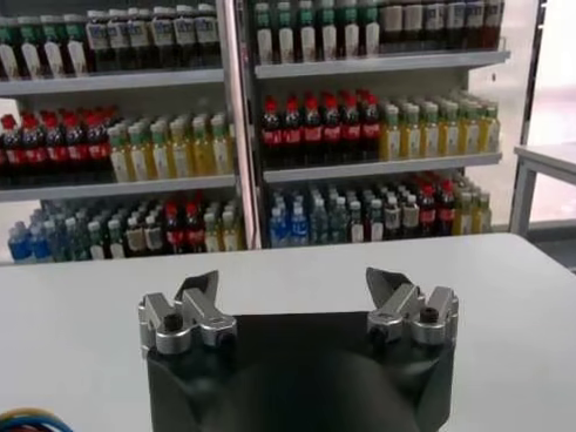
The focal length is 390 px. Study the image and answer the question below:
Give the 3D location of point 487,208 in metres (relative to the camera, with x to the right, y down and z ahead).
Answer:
(0.794, -0.030, 1.509)

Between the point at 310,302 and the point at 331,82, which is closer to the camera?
the point at 310,302

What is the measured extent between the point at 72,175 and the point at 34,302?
1.032 meters

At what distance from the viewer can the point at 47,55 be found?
4.304 feet

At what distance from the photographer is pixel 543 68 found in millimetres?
1959

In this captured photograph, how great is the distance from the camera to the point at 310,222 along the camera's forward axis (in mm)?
1505

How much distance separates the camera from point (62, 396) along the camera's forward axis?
1.200ft

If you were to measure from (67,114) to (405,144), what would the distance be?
127.9cm

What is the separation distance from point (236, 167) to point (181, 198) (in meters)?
0.366

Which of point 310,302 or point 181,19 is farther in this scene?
point 181,19

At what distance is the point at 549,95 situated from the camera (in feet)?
6.600

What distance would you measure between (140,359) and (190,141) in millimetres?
1115

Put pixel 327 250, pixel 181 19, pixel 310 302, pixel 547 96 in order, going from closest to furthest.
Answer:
pixel 310 302 → pixel 327 250 → pixel 181 19 → pixel 547 96

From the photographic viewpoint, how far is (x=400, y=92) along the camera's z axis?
168.4 cm

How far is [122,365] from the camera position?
399 millimetres

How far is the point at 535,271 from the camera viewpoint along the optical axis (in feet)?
1.652

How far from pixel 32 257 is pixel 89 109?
0.610m

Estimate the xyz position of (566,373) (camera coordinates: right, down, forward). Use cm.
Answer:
(25.3, 14.3, 33.8)

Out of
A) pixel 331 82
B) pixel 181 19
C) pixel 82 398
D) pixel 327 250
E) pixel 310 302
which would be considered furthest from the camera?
pixel 331 82

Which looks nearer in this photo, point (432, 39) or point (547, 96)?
point (432, 39)

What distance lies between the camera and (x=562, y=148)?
1194 mm

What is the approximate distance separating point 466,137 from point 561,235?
1.391 metres

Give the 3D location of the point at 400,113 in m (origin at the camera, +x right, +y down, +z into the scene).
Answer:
(0.419, -0.381, 1.427)
